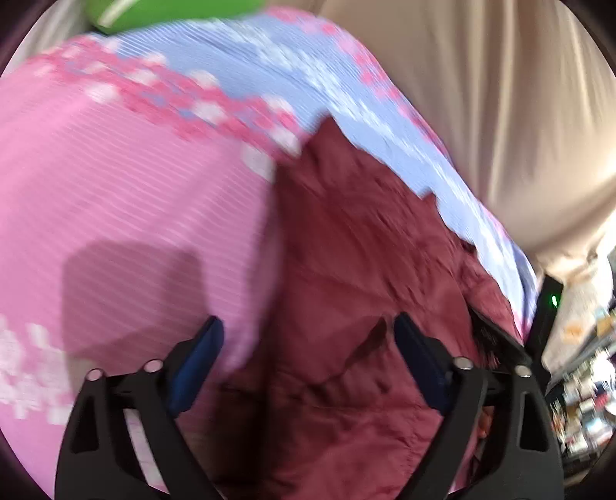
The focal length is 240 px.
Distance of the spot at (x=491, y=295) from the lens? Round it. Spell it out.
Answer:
Twenty-nine centimetres
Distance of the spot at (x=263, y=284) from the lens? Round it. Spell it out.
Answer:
Fifteen centimetres
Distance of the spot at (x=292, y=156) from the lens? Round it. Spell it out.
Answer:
Twenty-three centimetres
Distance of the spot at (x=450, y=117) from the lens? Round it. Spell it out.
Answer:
Forty centimetres
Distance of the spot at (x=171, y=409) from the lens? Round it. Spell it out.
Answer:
Five centimetres
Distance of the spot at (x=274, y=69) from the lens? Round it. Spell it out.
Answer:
Twenty-eight centimetres
